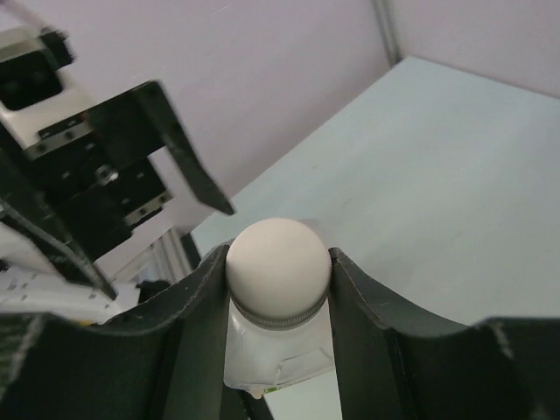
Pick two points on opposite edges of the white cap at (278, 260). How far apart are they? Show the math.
Physical size ≈ 4.0 cm
Opposite edges: (278, 218), (278, 327)
Apparent size = 327 - 218 = 109 px
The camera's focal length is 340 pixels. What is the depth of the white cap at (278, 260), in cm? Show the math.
Distance = focal length × physical size / apparent size = 340 × 4.0 / 109 = 12.5 cm
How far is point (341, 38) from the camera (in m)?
0.811
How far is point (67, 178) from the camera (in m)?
0.262
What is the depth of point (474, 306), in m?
0.463
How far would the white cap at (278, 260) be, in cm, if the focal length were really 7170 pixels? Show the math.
Distance = focal length × physical size / apparent size = 7170 × 4.0 / 109 = 263.1 cm
